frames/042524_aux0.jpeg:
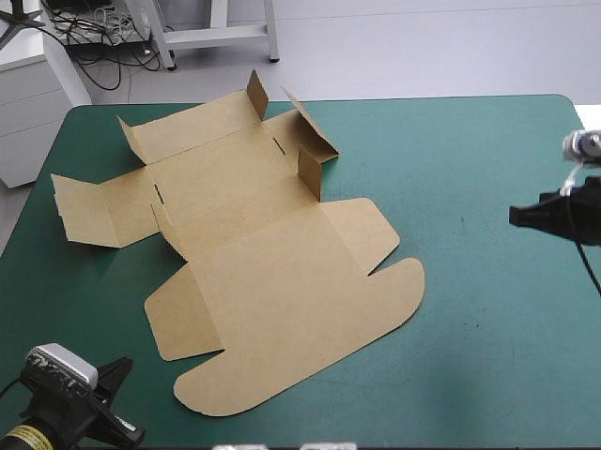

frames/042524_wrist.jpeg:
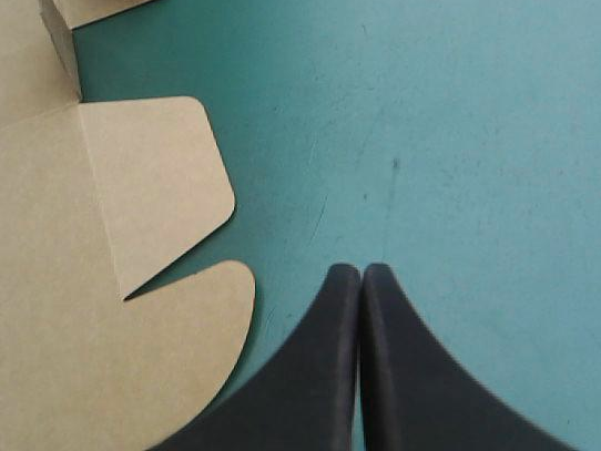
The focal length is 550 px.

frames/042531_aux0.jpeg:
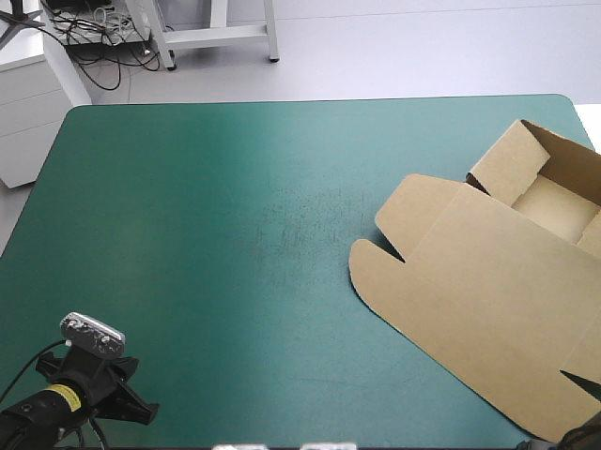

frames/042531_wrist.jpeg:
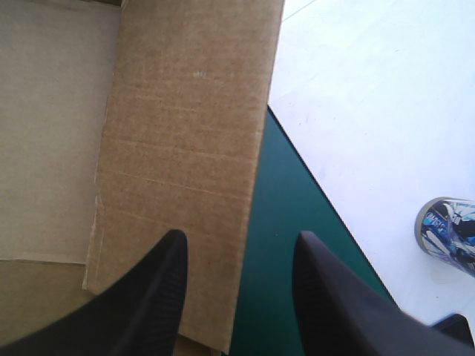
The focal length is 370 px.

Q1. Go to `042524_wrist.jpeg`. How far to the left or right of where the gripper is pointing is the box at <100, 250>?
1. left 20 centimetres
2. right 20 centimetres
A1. 1.

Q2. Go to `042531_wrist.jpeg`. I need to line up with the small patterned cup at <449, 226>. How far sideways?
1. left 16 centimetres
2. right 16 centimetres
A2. 2.

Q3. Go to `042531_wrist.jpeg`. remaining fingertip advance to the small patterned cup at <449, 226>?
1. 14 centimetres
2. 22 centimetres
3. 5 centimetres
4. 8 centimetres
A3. 1.

